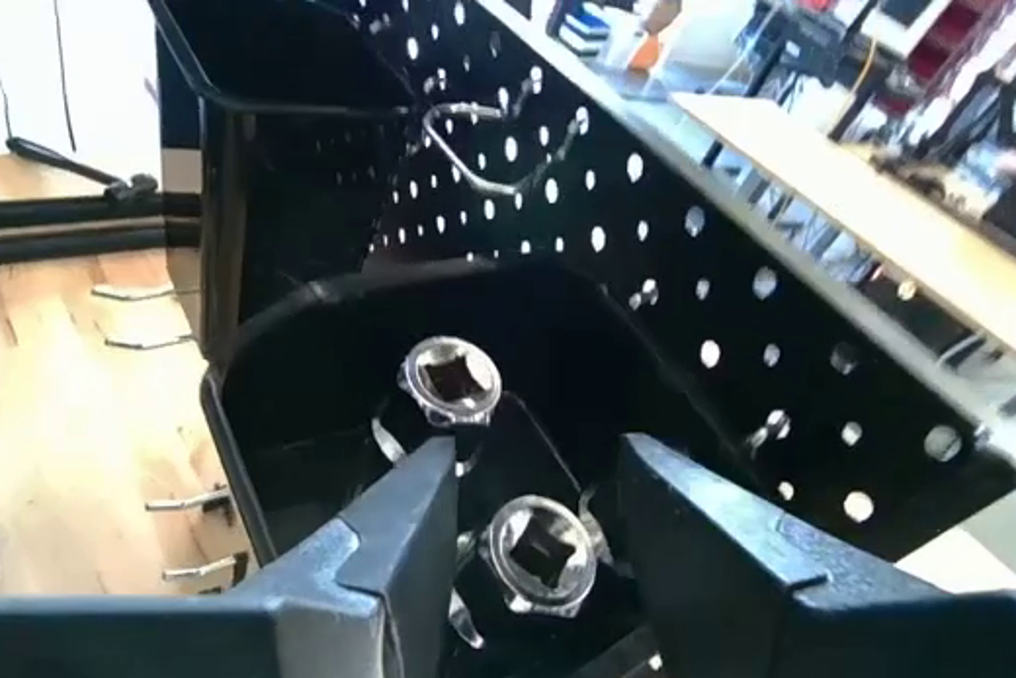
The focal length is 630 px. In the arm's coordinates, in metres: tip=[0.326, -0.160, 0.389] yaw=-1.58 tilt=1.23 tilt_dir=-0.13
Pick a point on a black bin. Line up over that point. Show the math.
Black bin: at (296, 372)
Where the gripper would land: below the picture
Offset right in the picture ≈ -0.047 m
Offset up in the picture ≈ 0.044 m
Picture right, in the arm's axes = (cos(yaw), sin(yaw)) = (cos(-1.58), sin(-1.58)) = (-0.009, -1.000)
Picture up, in the arm's axes = (-sin(yaw), cos(yaw)) = (1.000, -0.009)
Move = offset right × picture right + offset up × picture up = -0.047 × (-0.009, -1.000) + 0.044 × (1.000, -0.009) = (0.044, 0.047) m
New position = tip + move = (0.326, -0.160) + (0.044, 0.047) = (0.370, -0.113) m
Distance to move = √(0.044² + 0.047²) = 0.064 m
Already lined up (within 0.02 m)? 0.064 ≥ 0.02, so no
